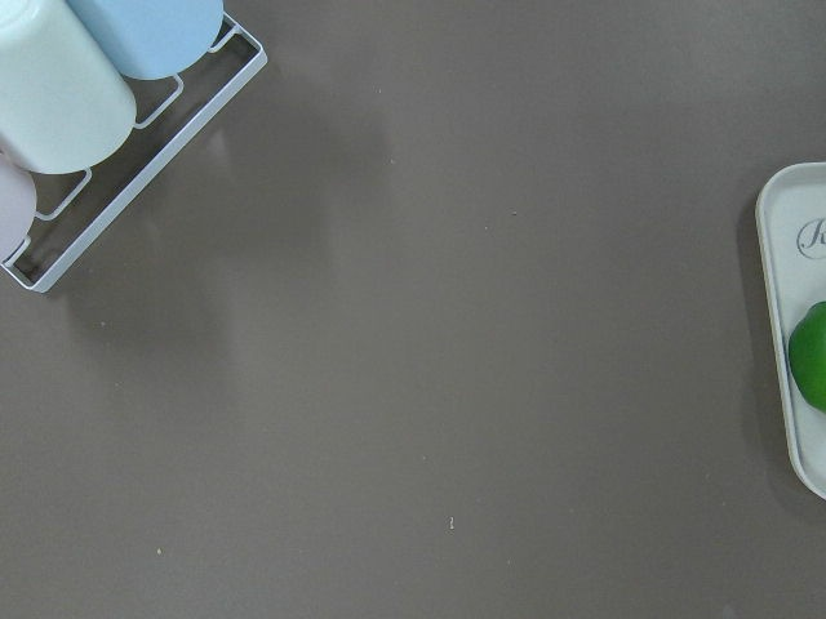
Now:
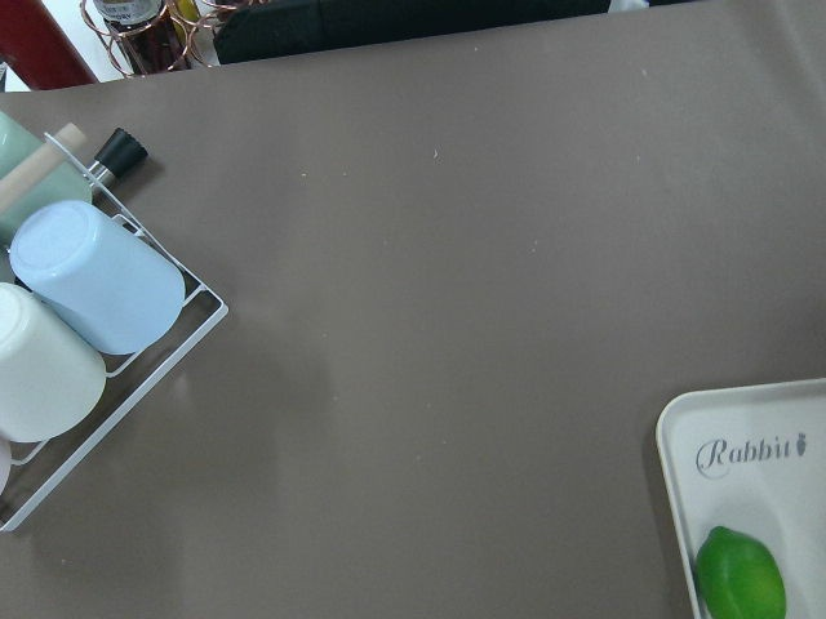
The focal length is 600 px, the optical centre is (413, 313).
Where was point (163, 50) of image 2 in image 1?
out of view
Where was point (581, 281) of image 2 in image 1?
[682, 34]
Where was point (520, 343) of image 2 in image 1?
[607, 104]
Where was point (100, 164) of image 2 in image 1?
out of view
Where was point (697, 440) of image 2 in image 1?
[800, 218]
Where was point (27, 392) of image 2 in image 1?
[47, 103]
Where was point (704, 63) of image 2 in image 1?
out of view
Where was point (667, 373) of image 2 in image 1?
[774, 143]
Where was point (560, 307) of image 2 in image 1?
[656, 64]
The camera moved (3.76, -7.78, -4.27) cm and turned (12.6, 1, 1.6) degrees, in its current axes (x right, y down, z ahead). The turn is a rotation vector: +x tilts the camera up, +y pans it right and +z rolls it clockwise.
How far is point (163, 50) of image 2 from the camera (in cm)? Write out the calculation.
In image 1: out of view, so can't triangulate
Depth by eye ≈ 63.1 cm
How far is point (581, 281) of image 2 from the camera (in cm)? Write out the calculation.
In image 1: (682, 34)
Lens distortion: small
Corrected for the turn = (682, 34) rotated by (-12.6, -1, -1.6) degrees = (645, 177)
Parallax in y = 177 − 281 = -104 px
Pixels from centre = 177 − 313 = -136 px
Depth = (focal length × move down − pixels from centre × move ahead) / parallax = (600 × (-7.78) − (-136) × (-4.27)) / (-104) = (-4668 − 580.72) / (-104) = -5248.72 / (-104) = 50.5 cm
